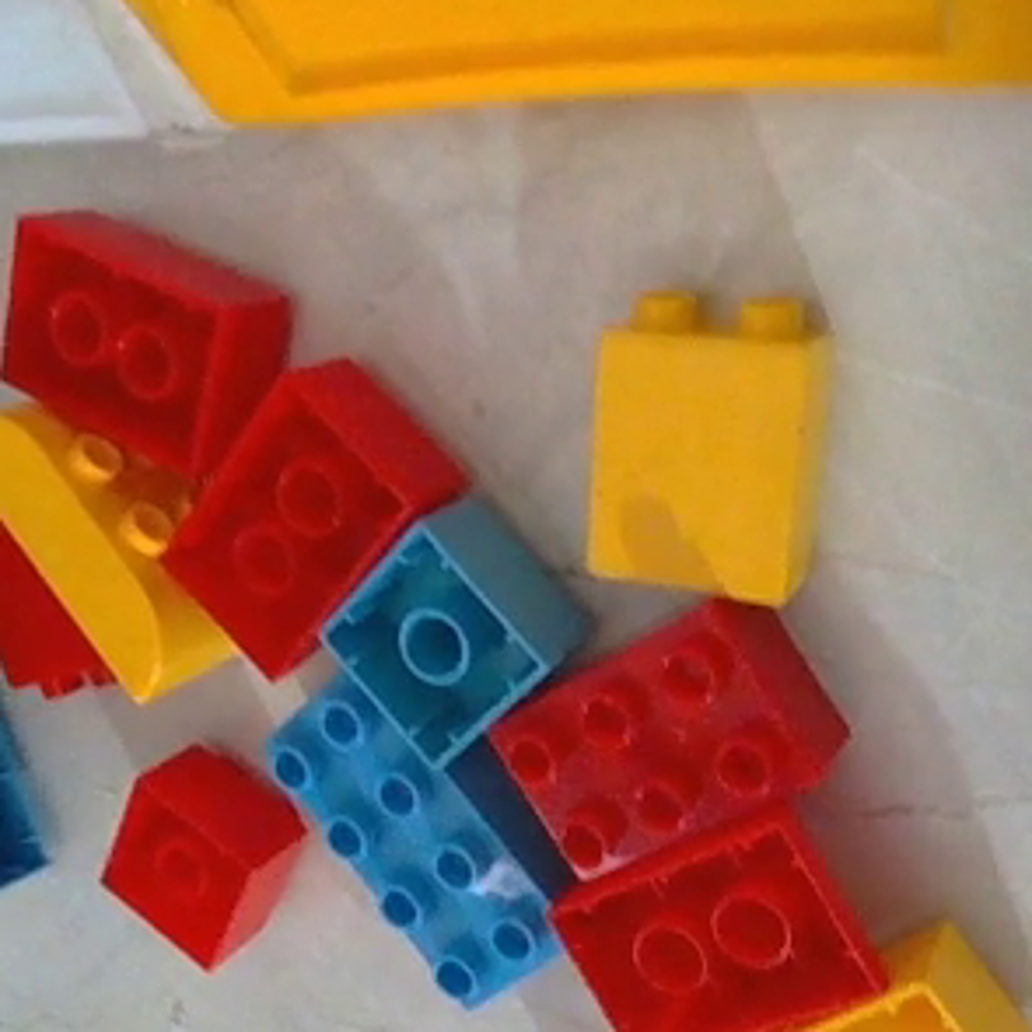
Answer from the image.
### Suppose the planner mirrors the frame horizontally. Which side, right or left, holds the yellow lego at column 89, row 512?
right

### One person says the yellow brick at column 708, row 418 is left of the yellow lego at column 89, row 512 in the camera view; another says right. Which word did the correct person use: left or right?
right

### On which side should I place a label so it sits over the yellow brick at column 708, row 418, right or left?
right

